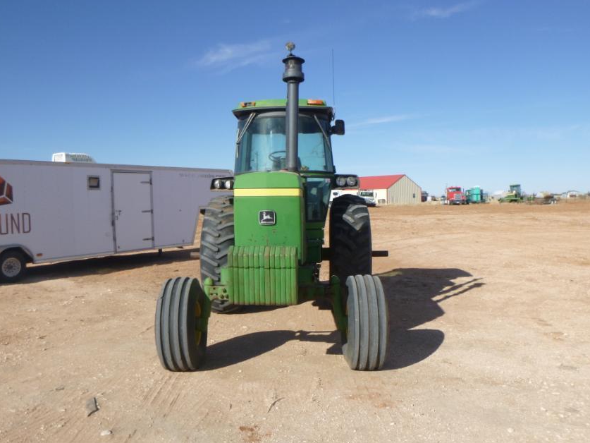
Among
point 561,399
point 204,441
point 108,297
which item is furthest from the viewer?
point 108,297

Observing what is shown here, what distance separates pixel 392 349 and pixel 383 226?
789 inches

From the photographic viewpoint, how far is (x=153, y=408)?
414 cm

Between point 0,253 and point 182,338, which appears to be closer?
point 182,338

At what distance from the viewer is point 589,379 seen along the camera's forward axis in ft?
15.6

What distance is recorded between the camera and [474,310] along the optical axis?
24.7 ft

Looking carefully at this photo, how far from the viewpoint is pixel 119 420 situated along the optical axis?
3938 mm

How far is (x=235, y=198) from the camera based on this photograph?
5137 mm

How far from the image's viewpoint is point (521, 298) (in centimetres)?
835

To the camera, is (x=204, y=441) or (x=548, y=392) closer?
(x=204, y=441)

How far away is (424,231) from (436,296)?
1423cm

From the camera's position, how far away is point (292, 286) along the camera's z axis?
15.5 ft

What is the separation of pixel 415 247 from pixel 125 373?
41.6 feet

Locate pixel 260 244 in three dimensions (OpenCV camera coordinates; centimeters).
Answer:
(-36, 24, 502)

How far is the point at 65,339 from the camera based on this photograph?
619 cm

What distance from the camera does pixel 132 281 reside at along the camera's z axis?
34.4 ft

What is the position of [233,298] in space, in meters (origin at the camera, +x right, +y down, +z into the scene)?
(-0.61, 0.77, 4.84)

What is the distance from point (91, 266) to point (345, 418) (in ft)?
35.2

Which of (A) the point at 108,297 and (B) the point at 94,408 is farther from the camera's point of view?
(A) the point at 108,297

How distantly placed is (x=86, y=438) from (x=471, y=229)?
21.9m

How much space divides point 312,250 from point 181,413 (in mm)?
2480

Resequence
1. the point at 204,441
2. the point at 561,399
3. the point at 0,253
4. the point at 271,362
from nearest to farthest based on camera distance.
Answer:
the point at 204,441
the point at 561,399
the point at 271,362
the point at 0,253

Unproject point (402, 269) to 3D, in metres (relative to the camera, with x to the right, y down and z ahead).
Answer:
(2.57, 1.16, 11.73)
